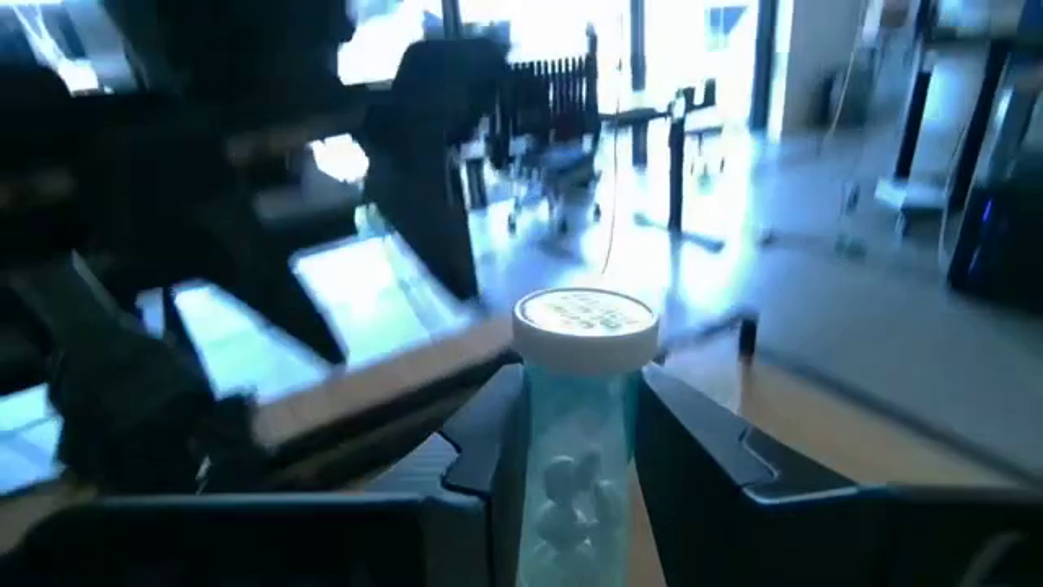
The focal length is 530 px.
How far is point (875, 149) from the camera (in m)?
4.180
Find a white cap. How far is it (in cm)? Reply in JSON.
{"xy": [584, 326], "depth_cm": 8.9}
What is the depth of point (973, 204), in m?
2.088
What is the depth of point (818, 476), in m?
0.061
